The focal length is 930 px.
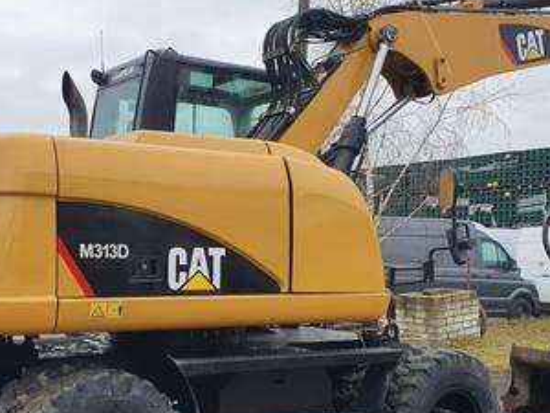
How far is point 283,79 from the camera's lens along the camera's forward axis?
19.3ft

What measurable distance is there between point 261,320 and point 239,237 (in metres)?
0.46

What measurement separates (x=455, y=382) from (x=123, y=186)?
246cm

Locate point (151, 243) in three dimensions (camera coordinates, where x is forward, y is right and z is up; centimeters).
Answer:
(442, -59, -18)

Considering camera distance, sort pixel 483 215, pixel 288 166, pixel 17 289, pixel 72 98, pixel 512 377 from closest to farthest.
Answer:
pixel 17 289
pixel 288 166
pixel 72 98
pixel 512 377
pixel 483 215

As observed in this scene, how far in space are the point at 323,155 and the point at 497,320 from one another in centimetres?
1194

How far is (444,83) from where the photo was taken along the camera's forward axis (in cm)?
642

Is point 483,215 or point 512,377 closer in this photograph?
point 512,377

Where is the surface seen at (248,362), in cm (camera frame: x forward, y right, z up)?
(473, -14, -80)

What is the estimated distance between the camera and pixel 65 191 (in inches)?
164

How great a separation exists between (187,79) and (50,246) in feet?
6.01

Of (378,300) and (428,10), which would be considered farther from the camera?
(428,10)

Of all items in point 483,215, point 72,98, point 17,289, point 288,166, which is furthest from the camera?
point 483,215

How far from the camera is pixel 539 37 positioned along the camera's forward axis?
714 cm

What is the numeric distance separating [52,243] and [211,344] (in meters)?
1.25

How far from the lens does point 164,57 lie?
18.0ft

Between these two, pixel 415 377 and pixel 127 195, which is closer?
pixel 127 195

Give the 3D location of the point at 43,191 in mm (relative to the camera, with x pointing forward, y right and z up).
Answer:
(4087, -1037, 67)

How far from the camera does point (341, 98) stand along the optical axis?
599 centimetres

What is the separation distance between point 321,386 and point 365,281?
2.11ft

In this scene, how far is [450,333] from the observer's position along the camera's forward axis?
13645 millimetres

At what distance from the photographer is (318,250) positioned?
199 inches

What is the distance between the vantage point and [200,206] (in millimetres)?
4594
